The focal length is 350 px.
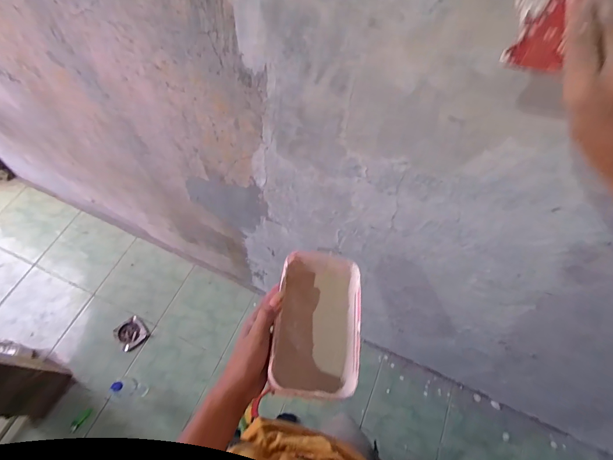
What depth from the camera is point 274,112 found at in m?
0.591

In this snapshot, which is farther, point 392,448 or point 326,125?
point 392,448

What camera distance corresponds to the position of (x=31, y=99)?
958 mm

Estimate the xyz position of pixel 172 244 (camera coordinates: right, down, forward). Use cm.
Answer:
(-56.4, 6.2, 149.6)

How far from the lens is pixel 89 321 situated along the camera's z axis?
1.407m

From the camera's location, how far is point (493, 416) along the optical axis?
1376 mm

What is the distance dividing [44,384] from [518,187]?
151.6 cm

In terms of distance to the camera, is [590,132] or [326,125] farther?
[326,125]

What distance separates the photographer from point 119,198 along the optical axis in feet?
4.477

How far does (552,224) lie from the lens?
21.05 inches

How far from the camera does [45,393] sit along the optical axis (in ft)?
4.075

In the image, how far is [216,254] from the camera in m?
1.429

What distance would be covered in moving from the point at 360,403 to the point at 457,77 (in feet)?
4.175

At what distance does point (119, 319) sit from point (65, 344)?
0.695 ft

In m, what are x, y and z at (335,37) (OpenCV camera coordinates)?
(0.035, -0.239, 0.441)

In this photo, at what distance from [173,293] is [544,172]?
4.569 feet

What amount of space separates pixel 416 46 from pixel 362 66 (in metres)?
0.075

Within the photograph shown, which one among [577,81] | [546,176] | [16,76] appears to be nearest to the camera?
[577,81]

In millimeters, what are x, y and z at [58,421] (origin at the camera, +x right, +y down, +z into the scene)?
(-855, 659, 1223)

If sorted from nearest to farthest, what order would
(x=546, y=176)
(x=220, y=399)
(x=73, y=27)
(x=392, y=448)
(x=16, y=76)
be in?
(x=220, y=399) < (x=546, y=176) < (x=73, y=27) < (x=16, y=76) < (x=392, y=448)

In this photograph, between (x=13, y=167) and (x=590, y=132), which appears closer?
(x=590, y=132)

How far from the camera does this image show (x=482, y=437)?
1390 millimetres

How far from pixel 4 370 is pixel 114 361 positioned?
1.149 feet
